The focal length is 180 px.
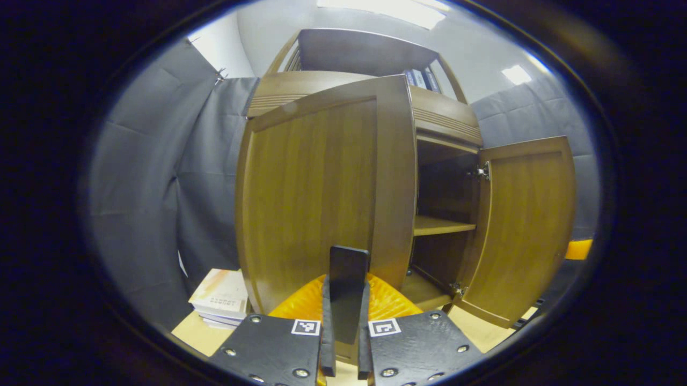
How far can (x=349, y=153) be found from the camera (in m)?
0.159

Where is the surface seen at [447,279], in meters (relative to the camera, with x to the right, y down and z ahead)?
(0.363, 0.329, 0.448)

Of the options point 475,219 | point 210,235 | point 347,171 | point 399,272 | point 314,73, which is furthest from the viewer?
point 210,235

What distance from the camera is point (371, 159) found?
15.1 centimetres

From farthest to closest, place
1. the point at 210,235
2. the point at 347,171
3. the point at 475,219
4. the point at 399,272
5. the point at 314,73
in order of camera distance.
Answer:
the point at 210,235, the point at 475,219, the point at 314,73, the point at 347,171, the point at 399,272

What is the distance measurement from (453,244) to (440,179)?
26.8cm

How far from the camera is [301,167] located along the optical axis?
18.3cm

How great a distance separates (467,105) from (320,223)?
555 millimetres

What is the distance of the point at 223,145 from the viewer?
0.731 m

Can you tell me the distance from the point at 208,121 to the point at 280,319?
1128 mm

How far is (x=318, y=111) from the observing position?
0.175 meters

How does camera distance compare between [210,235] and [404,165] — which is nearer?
[404,165]

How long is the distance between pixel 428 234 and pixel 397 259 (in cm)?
26.6

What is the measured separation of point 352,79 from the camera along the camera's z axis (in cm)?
30.7

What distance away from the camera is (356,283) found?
114 mm

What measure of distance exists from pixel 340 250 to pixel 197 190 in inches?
36.57

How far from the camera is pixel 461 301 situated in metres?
0.334

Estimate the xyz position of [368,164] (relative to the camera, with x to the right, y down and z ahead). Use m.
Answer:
(0.024, -0.033, 0.152)

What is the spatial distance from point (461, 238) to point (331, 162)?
0.495m

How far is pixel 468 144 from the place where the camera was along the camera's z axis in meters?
0.344

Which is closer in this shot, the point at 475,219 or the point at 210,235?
the point at 475,219

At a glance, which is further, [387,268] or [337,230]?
[337,230]

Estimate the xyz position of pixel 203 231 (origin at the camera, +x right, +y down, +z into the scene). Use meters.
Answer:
(-0.734, 0.215, 0.659)
